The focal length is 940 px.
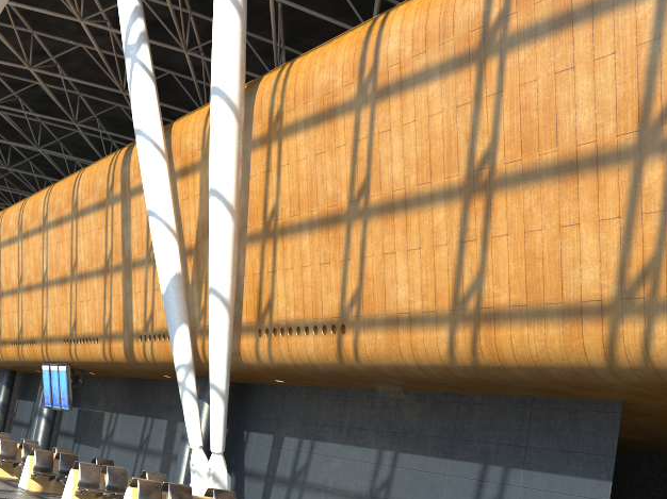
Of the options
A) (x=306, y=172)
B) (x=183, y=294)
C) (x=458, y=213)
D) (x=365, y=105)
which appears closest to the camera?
(x=458, y=213)

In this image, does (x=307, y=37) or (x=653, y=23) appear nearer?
(x=653, y=23)

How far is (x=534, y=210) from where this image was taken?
36.0ft

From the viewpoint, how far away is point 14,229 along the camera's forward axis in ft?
99.5

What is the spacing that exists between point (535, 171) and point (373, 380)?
5238 millimetres

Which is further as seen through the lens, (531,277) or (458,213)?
(458,213)

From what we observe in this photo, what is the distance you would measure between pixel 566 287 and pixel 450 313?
207cm

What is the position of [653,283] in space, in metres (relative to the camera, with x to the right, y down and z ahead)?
(3.27, 0.34, 9.50)

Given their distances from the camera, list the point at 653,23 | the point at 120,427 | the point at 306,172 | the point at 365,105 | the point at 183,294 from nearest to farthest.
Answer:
the point at 653,23 < the point at 365,105 < the point at 306,172 < the point at 183,294 < the point at 120,427

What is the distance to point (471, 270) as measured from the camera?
11.9 meters

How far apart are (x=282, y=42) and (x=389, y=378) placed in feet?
86.6

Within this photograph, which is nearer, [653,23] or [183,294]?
[653,23]

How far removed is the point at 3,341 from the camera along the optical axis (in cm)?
3181

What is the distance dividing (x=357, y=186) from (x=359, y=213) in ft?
1.30

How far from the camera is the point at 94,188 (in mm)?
23924

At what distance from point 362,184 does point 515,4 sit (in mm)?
3649

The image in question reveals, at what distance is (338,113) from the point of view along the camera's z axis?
1455 centimetres

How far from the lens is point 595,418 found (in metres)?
12.2

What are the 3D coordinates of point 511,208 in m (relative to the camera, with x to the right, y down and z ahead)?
(2.14, -0.49, 11.31)

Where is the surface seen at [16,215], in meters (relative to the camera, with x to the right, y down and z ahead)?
(-9.91, -1.01, 30.21)

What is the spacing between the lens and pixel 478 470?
45.0 ft

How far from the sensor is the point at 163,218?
62.2 feet

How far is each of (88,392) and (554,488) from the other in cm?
2005
